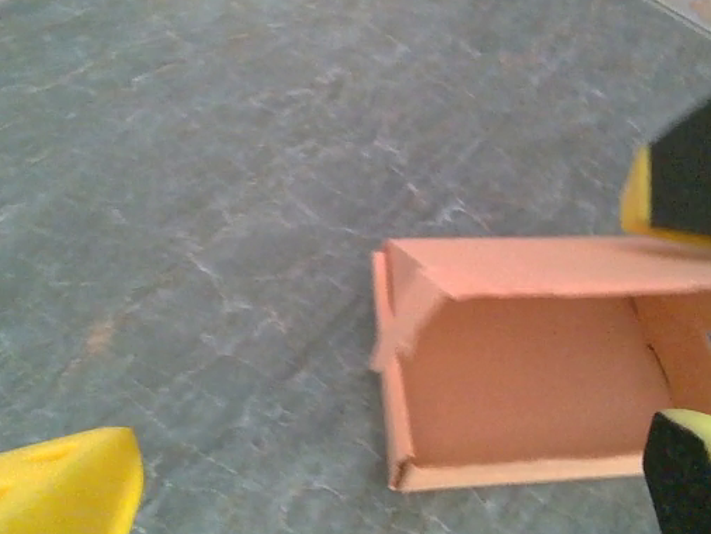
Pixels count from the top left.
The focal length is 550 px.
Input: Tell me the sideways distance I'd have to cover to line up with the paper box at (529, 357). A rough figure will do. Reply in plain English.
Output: Close to 7 cm right.
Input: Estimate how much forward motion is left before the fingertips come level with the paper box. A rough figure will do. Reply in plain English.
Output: 16 cm ahead.
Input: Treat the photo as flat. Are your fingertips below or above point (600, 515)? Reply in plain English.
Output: In the photo, the fingertips are above point (600, 515).
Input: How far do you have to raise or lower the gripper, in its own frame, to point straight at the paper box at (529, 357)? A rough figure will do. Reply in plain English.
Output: Go 11 cm down.
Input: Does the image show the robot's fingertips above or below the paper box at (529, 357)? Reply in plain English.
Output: The robot's fingertips appear below the paper box at (529, 357) in the image.
